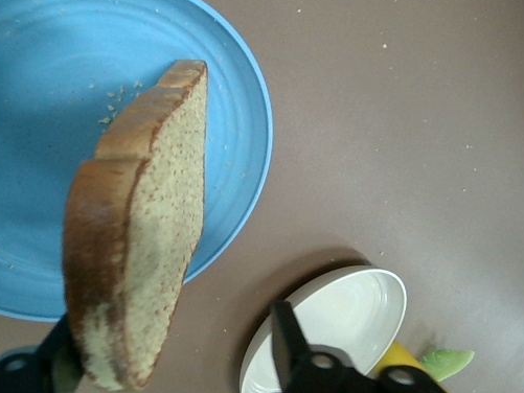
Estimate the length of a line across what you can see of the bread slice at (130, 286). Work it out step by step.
Physical size ≈ 8.8 cm
Opposite edges: (127, 388), (137, 97)
Apparent size = sqrt((137 - 127)^2 + (388 - 97)^2) = 291 px
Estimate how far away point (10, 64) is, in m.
0.187
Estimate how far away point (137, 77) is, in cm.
21.6
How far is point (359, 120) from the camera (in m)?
0.310
